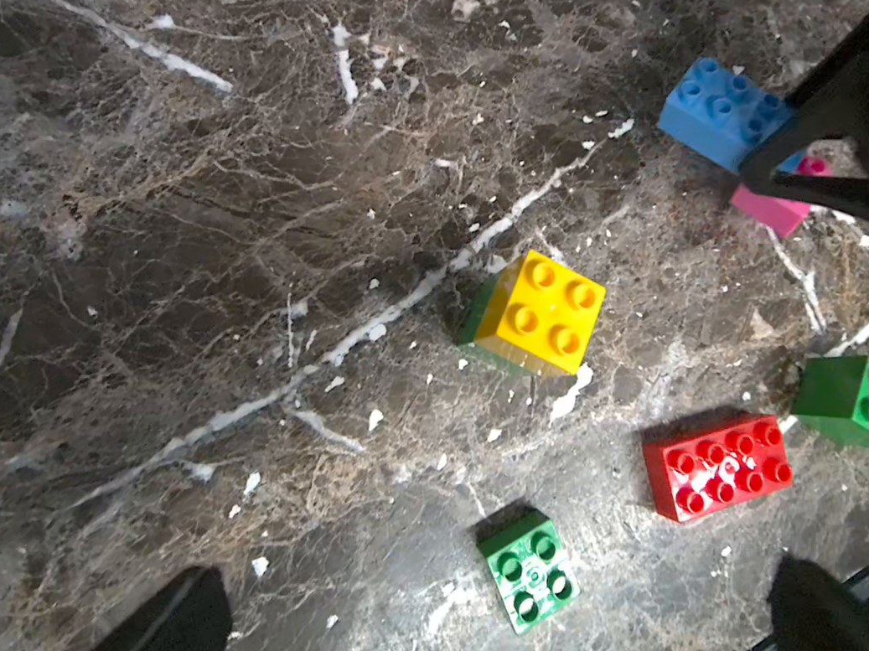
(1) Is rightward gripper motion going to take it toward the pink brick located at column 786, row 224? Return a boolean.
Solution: true
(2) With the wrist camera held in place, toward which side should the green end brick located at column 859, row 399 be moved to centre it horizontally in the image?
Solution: left
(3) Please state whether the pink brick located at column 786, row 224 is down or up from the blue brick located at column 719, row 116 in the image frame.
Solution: down
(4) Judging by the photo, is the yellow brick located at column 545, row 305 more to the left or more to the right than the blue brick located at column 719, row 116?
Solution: left
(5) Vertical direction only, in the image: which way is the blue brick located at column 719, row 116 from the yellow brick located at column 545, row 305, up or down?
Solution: up
